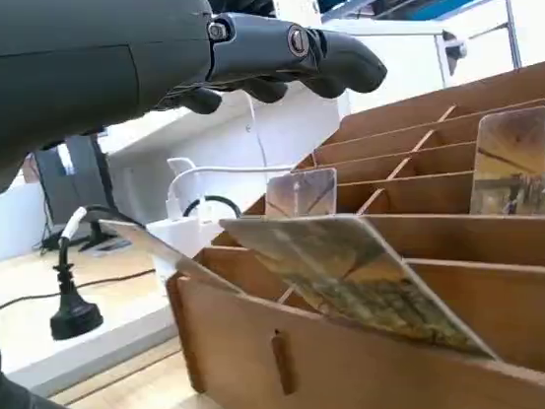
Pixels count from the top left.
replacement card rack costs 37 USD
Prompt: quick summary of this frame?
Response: A dark robot hand reaches over a brown slotted rack holding a few picture cards, with a black power plug hanging to the left and a monitor in the background.

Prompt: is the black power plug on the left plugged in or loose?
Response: It's loose, hanging from its cable.

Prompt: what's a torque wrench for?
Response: It tightens bolts or nuts to a set torque.

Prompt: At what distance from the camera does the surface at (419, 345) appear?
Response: 10.8 centimetres.

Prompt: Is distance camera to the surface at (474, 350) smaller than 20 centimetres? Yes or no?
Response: Yes.

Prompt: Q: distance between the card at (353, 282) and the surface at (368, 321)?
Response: 2.5 centimetres.

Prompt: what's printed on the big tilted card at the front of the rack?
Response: a yellow-brown outdoor scene

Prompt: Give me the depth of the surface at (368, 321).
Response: 12.0 centimetres.

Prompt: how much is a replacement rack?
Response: It costs 37 USD.

